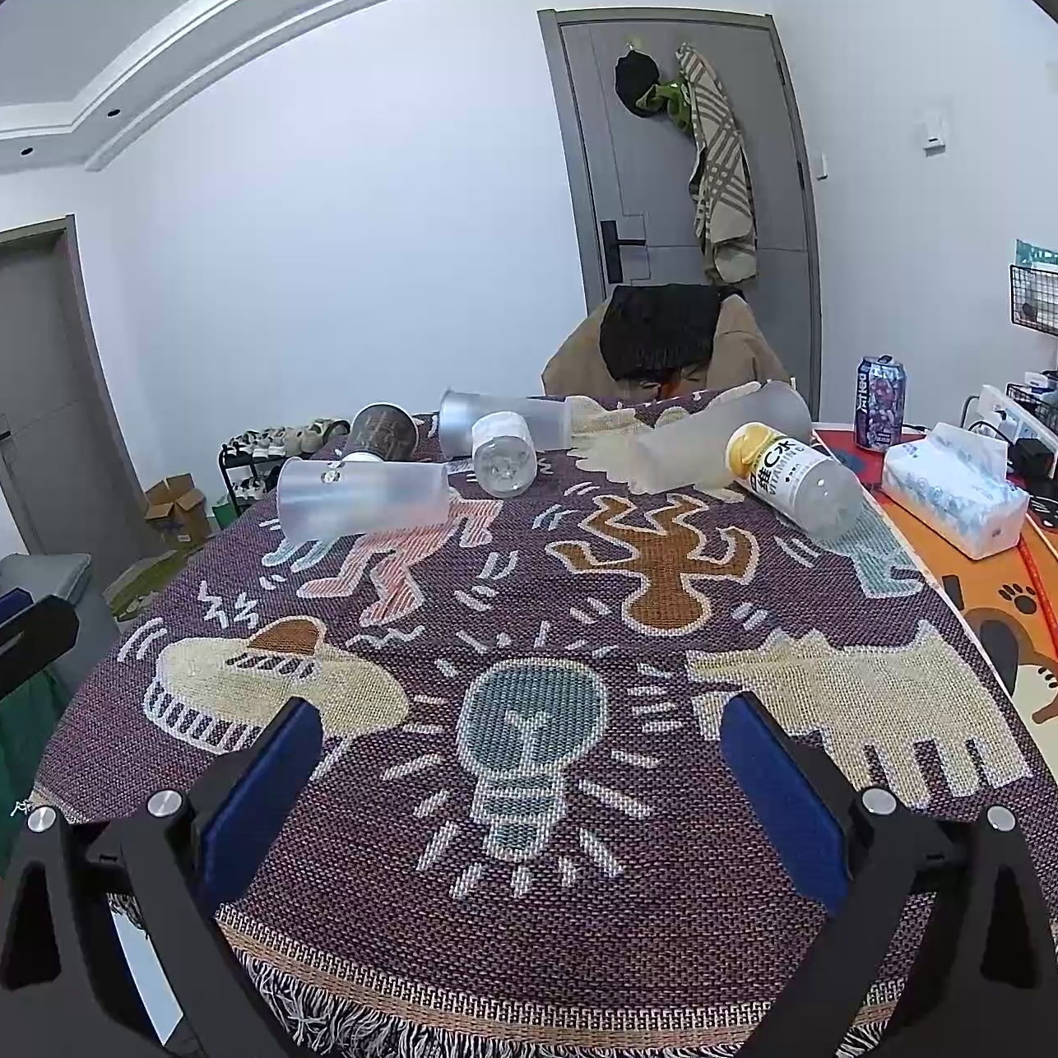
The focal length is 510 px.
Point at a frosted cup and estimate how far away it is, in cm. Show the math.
Position in the image: (324, 498)
Endpoints: (358, 460), (368, 531)
Span in the image = sqrt((368 - 358)**2 + (531 - 460)**2) = 72 px
Real span ~ 6.8 cm
Depth = focal length * real span / span in the image = 510 * 6.8 / 72 = 48.2 cm
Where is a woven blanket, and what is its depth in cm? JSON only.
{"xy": [521, 851], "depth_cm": 19.3}
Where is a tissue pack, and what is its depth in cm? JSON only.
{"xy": [946, 476], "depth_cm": 32.3}
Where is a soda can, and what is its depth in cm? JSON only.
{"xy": [882, 383], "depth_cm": 45.1}
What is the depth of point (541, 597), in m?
0.352
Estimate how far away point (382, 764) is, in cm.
24.4
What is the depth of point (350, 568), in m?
0.425
